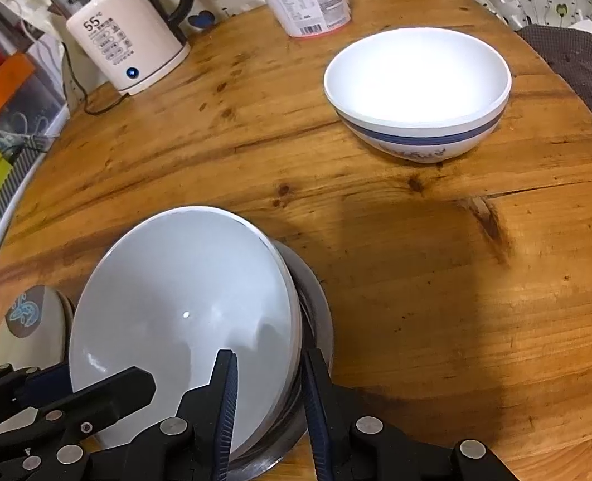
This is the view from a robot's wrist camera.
less depth (the white bowl at pixel (180, 315) vs pixel (416, 87)): The white bowl at pixel (180, 315).
distance from camera to pixel (514, 85): 22.2 centimeters.
foreground pick, pixel (511, 419) vs pixel (488, 285): Pixel (511, 419).
pixel (218, 147) depth from viewpoint: 29.6 centimeters.
lens-to-pixel (110, 334) distance: 14.6 centimeters.
pixel (292, 107) z-depth: 29.0 centimeters.
